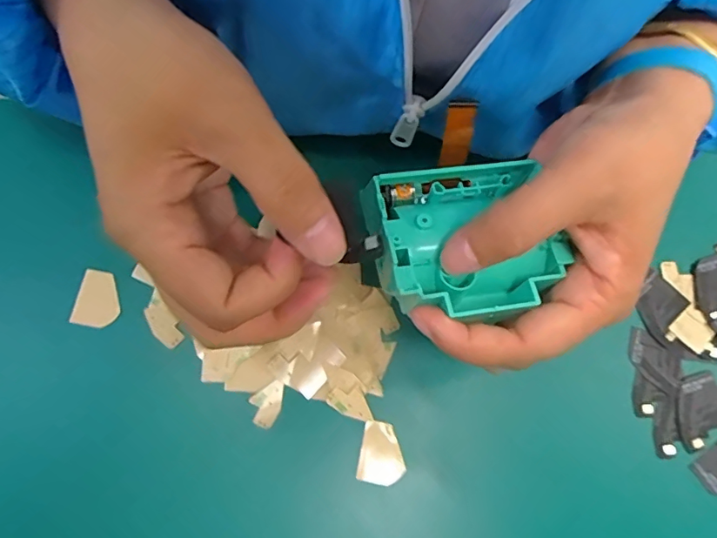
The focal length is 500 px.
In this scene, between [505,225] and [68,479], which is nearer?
[505,225]

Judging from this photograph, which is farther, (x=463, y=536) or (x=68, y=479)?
(x=68, y=479)

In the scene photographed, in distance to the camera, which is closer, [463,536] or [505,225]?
[505,225]

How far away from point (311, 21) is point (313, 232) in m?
0.101

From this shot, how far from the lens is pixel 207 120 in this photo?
0.509 feet

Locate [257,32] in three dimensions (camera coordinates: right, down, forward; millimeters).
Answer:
(-44, -104, 218)

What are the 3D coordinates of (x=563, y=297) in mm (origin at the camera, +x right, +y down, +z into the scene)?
(80, 11, 193)

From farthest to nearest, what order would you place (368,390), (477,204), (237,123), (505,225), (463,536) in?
(463,536)
(368,390)
(477,204)
(505,225)
(237,123)

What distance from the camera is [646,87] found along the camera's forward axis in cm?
20.5

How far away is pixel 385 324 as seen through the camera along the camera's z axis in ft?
0.893

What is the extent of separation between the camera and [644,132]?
0.596ft

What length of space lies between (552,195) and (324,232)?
81mm

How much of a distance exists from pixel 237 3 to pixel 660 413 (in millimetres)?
292

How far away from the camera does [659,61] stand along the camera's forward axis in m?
0.216

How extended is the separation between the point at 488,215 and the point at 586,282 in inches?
1.93

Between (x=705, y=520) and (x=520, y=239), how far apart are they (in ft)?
0.876

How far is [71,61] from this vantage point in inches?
6.61

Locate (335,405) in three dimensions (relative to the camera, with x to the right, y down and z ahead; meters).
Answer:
(-0.012, 0.071, 0.259)

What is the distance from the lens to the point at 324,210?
16.2cm

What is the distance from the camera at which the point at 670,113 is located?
0.633 ft

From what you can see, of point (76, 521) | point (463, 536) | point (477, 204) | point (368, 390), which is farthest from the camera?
point (76, 521)

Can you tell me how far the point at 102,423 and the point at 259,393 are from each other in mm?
436

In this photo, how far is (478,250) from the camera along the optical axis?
17.8 cm
